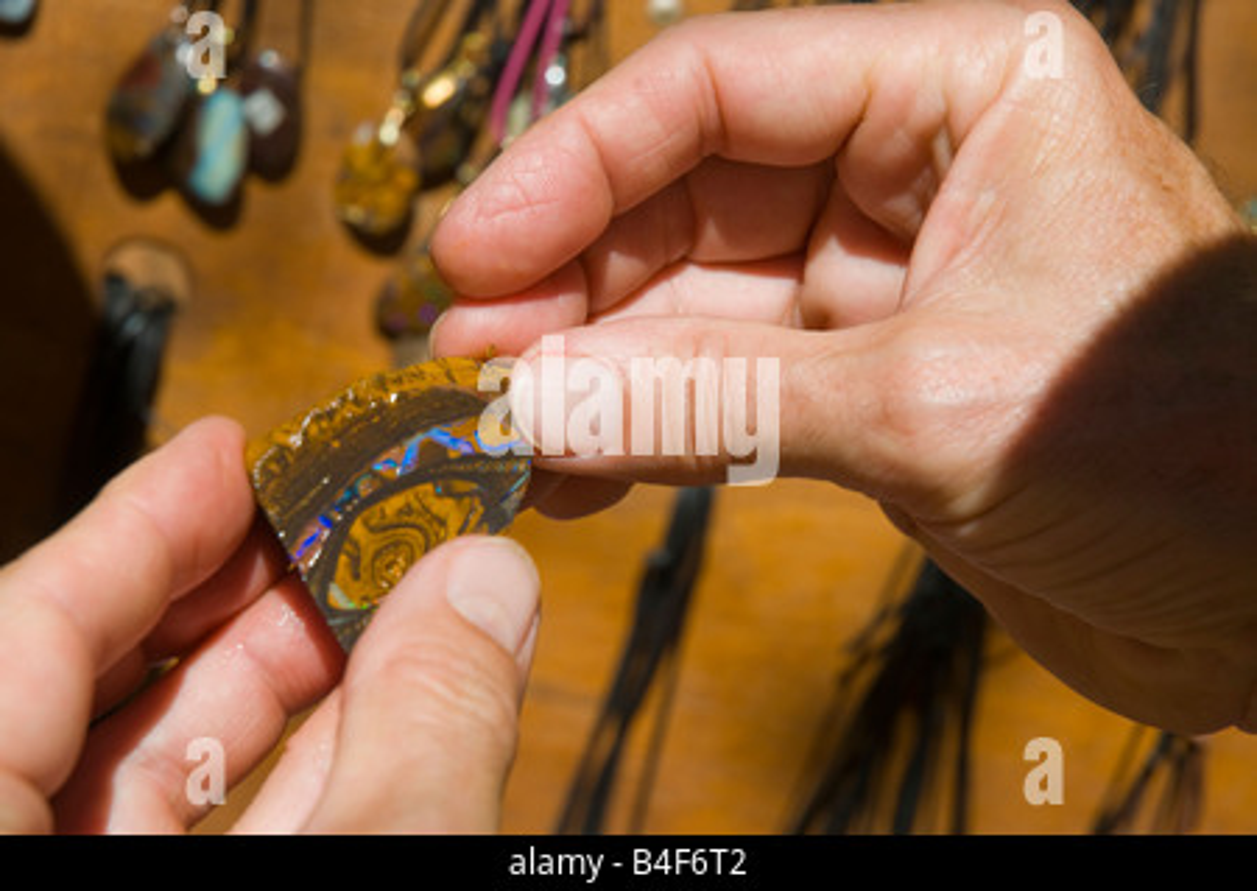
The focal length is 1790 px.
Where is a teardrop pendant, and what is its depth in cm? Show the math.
Pixel: (149, 99)
Opposite edges: (124, 163), (177, 32)
Apparent span = √((177 − 124)² + (163 − 32)²) = 141 px
Physical span ≈ 3.2 cm
Distance = focal length × physical span / apparent span = 1790 × 3.2 / 141 = 40.6 cm
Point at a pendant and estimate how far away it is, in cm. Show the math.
Pixel: (389, 481)
Opposite edges: (289, 554), (504, 392)
Apparent span = √((504 − 289)² + (554 − 392)²) = 269 px
Physical span ≈ 4.3 cm
Distance = focal length × physical span / apparent span = 1790 × 4.3 / 269 = 28.6 cm
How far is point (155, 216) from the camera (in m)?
0.41
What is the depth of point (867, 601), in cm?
42.5
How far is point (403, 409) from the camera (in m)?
0.29
